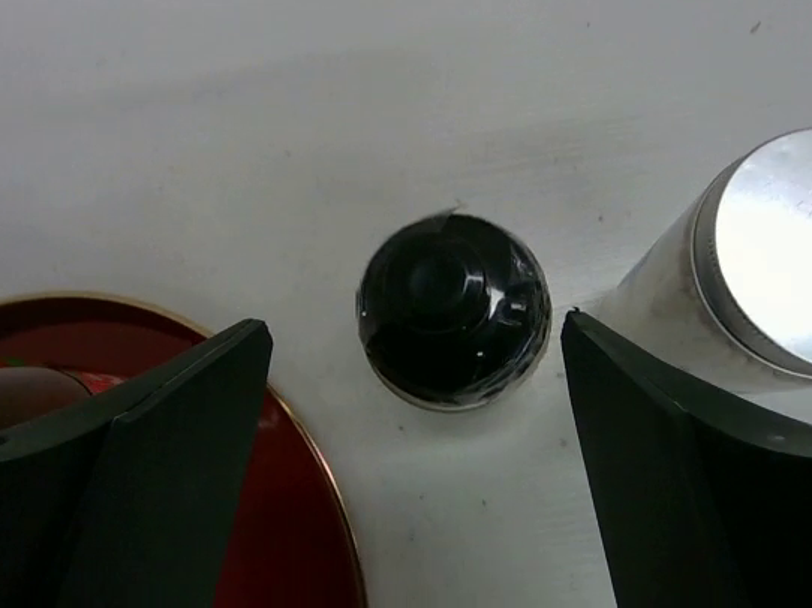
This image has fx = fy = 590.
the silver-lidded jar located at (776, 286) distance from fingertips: 8.3 cm
